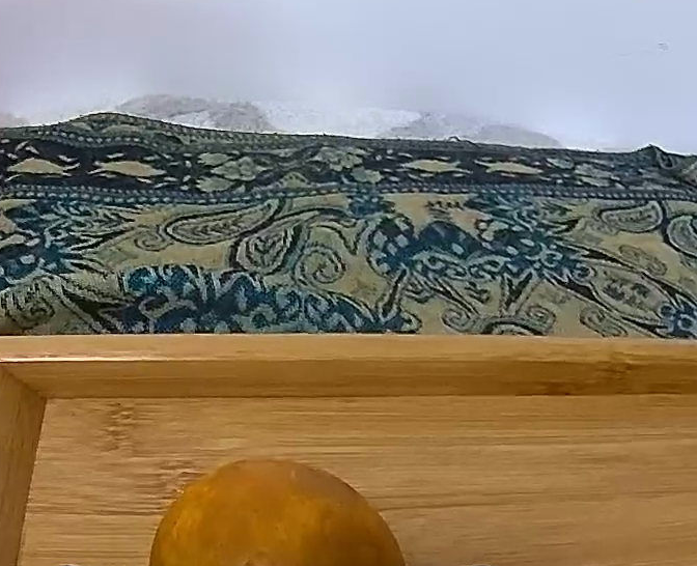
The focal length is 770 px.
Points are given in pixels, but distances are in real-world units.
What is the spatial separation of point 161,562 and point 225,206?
241mm

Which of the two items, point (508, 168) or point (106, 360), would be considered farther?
point (508, 168)

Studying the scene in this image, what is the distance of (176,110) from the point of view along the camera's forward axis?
47.4cm

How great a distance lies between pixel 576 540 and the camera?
0.201 meters

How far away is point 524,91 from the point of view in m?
0.520

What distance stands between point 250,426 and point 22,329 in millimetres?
88

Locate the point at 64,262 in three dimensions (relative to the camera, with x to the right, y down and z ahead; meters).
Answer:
(-0.113, -0.010, 0.296)

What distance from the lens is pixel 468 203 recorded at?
1.249 feet

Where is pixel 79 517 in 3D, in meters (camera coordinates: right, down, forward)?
(-0.071, 0.061, 0.188)

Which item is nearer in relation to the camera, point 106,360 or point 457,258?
point 106,360

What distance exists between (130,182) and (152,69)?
0.510 feet

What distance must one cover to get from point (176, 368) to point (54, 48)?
0.334m

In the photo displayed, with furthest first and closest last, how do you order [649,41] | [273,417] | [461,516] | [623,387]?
[649,41]
[623,387]
[273,417]
[461,516]

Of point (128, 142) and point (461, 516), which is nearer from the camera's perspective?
point (461, 516)

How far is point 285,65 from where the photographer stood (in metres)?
0.494

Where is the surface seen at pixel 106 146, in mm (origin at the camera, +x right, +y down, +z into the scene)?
(-128, -76, 398)

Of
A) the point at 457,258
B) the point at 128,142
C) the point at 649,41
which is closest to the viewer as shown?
the point at 457,258

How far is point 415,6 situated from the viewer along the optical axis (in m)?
0.483

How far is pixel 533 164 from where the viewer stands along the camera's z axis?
45.5 cm

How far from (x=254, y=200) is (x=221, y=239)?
0.137 ft

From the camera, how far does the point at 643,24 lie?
500mm

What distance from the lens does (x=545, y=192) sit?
1.352 feet

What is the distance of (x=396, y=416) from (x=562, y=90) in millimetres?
368
